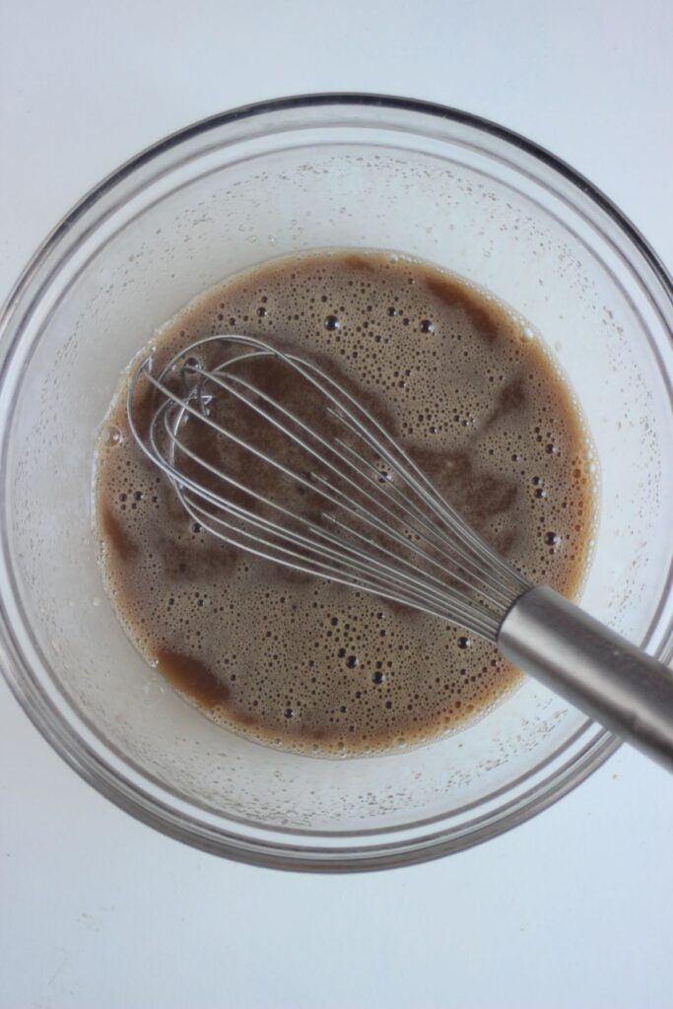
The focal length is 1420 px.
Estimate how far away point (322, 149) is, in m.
0.441
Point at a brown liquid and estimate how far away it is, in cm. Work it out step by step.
Location: (309, 623)
Opposite edges: (217, 719), (492, 300)
Size in the image = sqrt((492 - 217)^2 + (719 - 300)^2) = 501 px
Actual size: about 15.8 cm
Depth = focal length * actual size / size in the image = 1420 * 15.8 / 501 = 44.8 cm
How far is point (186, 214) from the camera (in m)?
0.443
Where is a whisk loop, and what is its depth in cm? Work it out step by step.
Location: (334, 468)
Opposite edges: (140, 366), (506, 607)
Size in the image = sqrt((506 - 140)^2 + (607 - 366)^2) = 438 px
Actual size: about 13.6 cm
Depth = focal length * actual size / size in the image = 1420 * 13.6 / 438 = 44.1 cm
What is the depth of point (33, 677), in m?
0.420
